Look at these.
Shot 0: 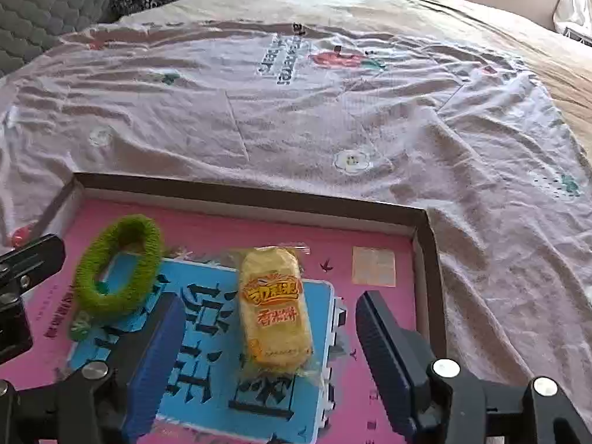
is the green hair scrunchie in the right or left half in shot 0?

left

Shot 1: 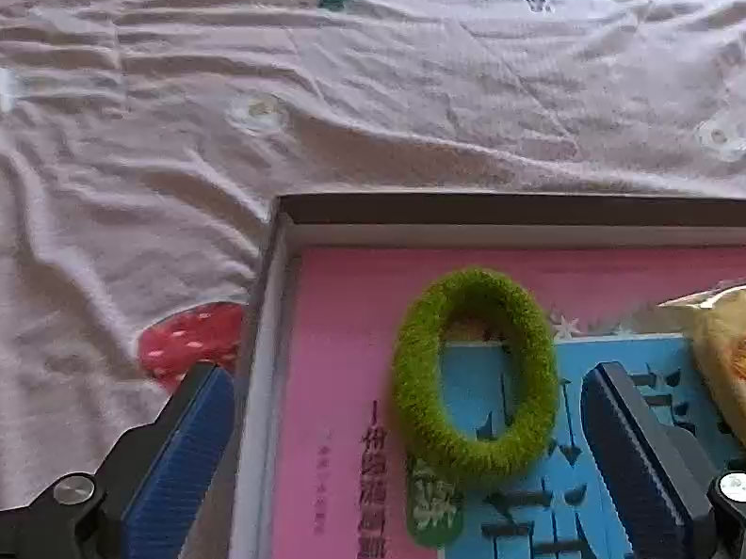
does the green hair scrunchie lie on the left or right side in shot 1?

right

